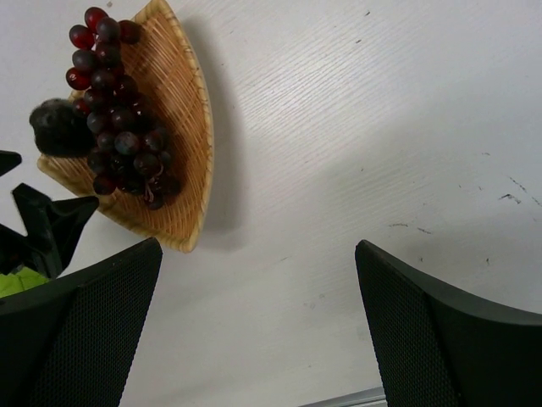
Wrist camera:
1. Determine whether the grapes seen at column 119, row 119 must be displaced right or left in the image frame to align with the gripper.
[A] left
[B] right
B
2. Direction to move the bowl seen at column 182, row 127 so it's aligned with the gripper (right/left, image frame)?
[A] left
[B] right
B
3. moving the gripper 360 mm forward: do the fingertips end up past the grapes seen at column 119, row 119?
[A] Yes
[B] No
A
